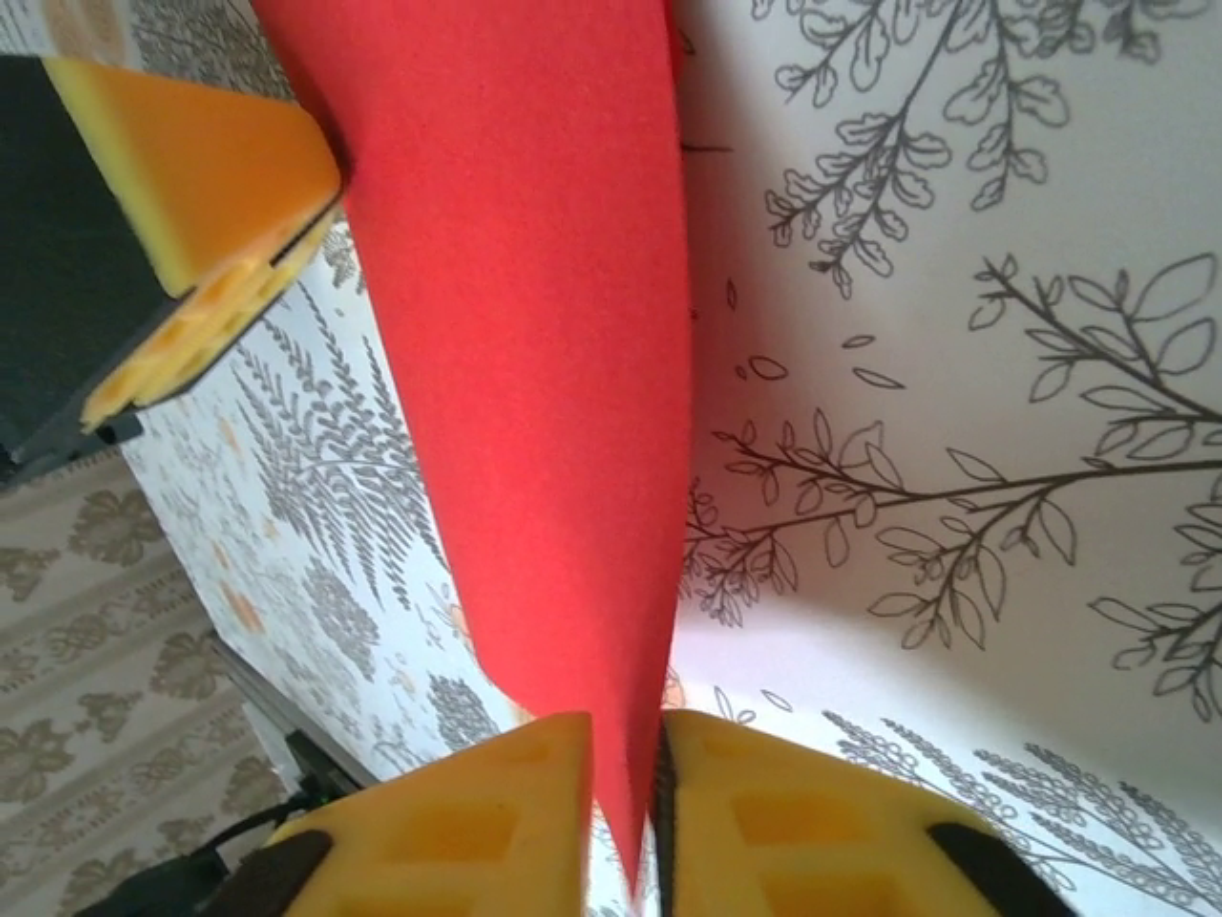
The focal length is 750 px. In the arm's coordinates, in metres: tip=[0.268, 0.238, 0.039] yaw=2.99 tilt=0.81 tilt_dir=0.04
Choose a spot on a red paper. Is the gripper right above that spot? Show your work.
Red paper: at (506, 132)
Spot straight below the gripper: (764, 622)
Offset right in the picture: about -0.044 m
Offset up in the picture: about 0.063 m
Picture right, in the arm's axes = (cos(yaw), sin(yaw)) = (cos(2.99), sin(2.99)) = (-0.989, 0.151)
Picture up, in the arm's axes = (-sin(yaw), cos(yaw)) = (-0.151, -0.989)
Move = offset right * picture right + offset up * picture up = -0.044 * (-0.989, 0.151) + 0.063 * (-0.151, -0.989) = (0.034, -0.069) m
Goal = tip + move = (0.268, 0.238) + (0.034, -0.069) = (0.302, 0.169) m
Distance to move = sqrt(0.034^2 + (-0.069)^2) = 0.077 m
Lined up (within 0.02 m)? 0.077 >= 0.02, so no
